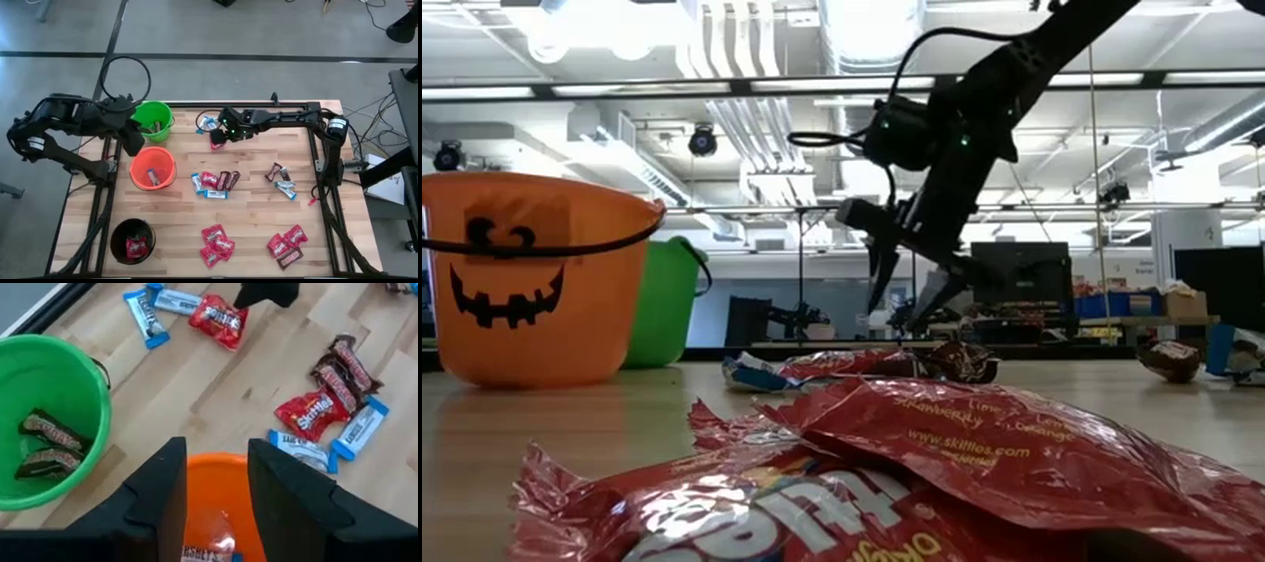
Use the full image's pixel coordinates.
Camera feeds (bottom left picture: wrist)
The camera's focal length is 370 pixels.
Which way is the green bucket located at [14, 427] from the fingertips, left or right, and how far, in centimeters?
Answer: 21.9 centimeters to the left
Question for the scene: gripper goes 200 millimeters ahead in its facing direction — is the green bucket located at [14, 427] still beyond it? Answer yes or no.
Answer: yes
